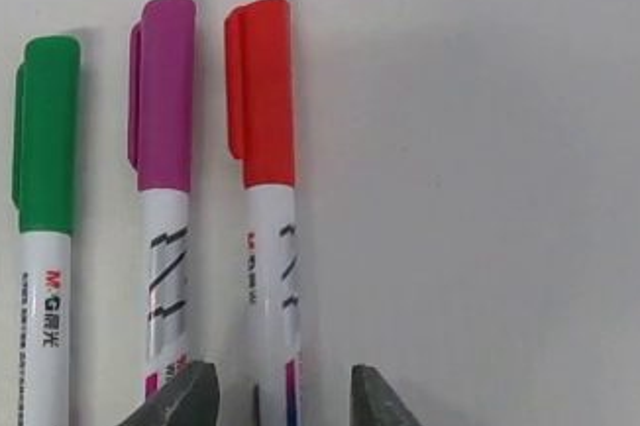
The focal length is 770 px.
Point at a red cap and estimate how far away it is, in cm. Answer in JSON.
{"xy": [260, 28], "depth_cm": 16.2}
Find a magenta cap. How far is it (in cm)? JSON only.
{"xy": [163, 38], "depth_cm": 16.2}
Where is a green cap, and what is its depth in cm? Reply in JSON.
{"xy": [46, 116], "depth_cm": 15.9}
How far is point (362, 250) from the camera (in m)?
0.163
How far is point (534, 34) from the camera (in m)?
0.171
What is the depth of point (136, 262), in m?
0.162
